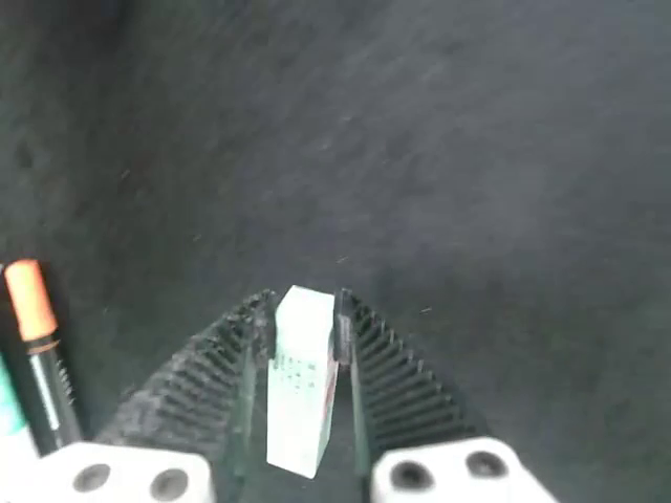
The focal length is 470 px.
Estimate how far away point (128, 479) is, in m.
0.073
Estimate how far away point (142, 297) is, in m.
0.178
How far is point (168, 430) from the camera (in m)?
0.086
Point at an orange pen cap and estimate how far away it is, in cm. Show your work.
Location: (28, 299)
Endpoints: (19, 260), (41, 338)
Size in pixels = sqrt((41 - 19)**2 + (338 - 260)**2) = 81 px
Actual size ~ 3.0 cm
Depth = focal length * actual size / size in pixels = 470 * 3.0 / 81 = 17.4 cm
